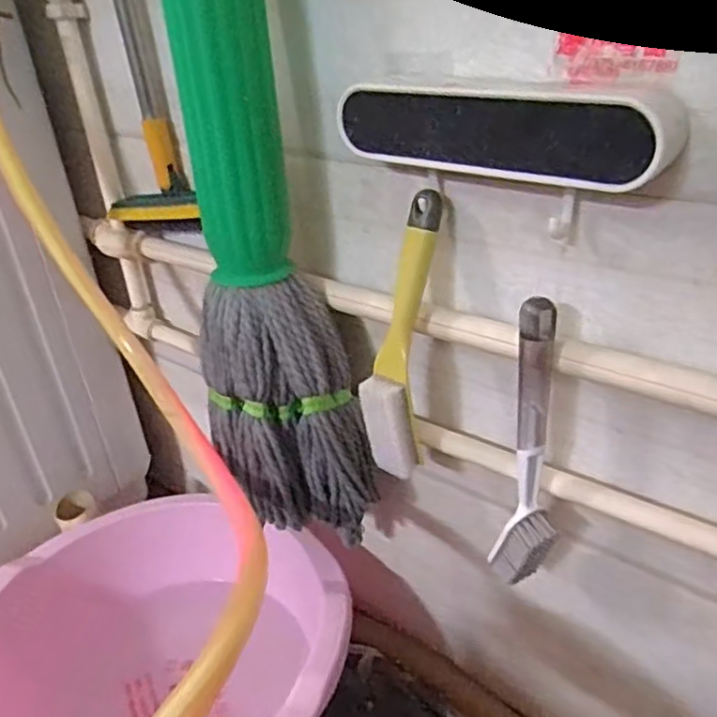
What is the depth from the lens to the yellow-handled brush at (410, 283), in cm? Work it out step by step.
Edge pixels: (419, 190), (394, 477)
Actual size across the view: about 22.5 cm
Apparent size = sqrt((419 - 394)^2 + (477 - 190)^2) = 288 px
Focal length: about 660 px
Depth = focal length * actual size / apparent size = 660 * 22.5 / 288 = 51.6 cm
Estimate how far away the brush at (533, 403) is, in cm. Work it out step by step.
Edge pixels: (549, 299), (513, 585)
Actual size across the view: about 20.9 cm
Apparent size = sqrt((549 - 513)^2 + (585 - 299)^2) = 288 px
Depth = focal length * actual size / apparent size = 660 * 20.9 / 288 = 47.9 cm
